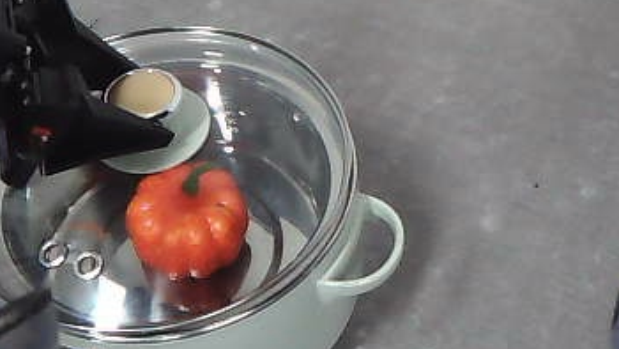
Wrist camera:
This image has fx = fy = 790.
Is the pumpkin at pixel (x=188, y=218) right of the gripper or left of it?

The answer is left.

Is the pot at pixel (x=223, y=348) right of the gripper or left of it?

The answer is left.

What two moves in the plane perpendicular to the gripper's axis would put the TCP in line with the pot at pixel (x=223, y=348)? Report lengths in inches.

The alignment correction needed for the pot at pixel (x=223, y=348) in the gripper's own frame is 2.5 inches to the left and 7.3 inches down.

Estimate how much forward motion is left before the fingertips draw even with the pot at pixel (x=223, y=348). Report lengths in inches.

Something like 10.2 inches.

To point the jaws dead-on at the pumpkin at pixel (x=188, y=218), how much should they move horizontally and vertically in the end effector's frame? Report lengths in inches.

Move the gripper 3.7 inches to the left and 5.9 inches down.

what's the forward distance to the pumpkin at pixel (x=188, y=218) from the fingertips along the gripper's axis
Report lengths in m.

Approximately 0.348 meters.

